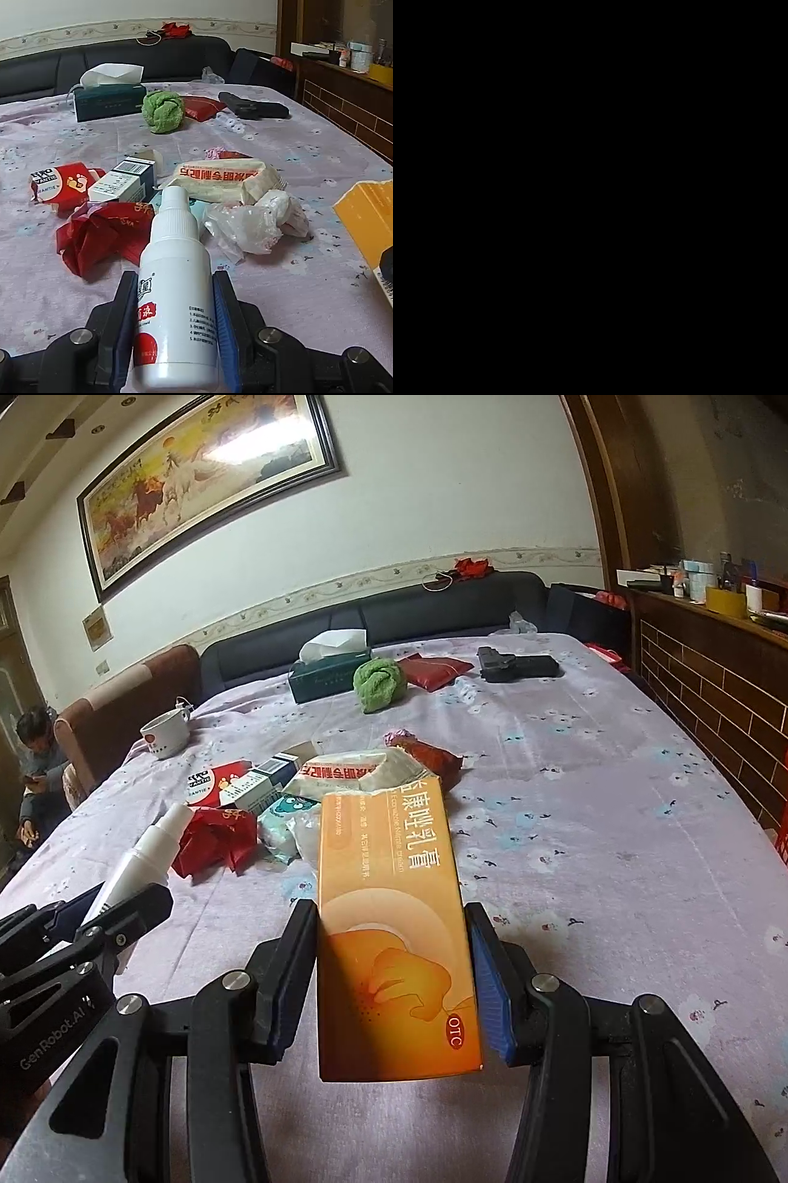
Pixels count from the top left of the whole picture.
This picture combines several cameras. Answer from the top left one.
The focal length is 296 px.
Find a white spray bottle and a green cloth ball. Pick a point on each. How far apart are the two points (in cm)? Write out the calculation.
White spray bottle: pixel (175, 307), depth: about 9.3 cm
Green cloth ball: pixel (162, 112), depth: about 45.7 cm
Difference in the image plane: about 18.1 cm
Depth difference = 45.7 - 9.3 = 36.4 cm
Straight-line distance = sqrt(difference in the image plane^2 + depth difference^2) = sqrt(18.1^2 + 36.4^2) = 40.7 cm
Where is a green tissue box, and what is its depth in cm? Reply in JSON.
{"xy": [111, 100], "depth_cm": 53.3}
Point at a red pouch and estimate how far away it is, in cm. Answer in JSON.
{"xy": [202, 107], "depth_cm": 54.1}
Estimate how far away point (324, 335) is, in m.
0.17
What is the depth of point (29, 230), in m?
0.26
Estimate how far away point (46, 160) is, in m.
0.39
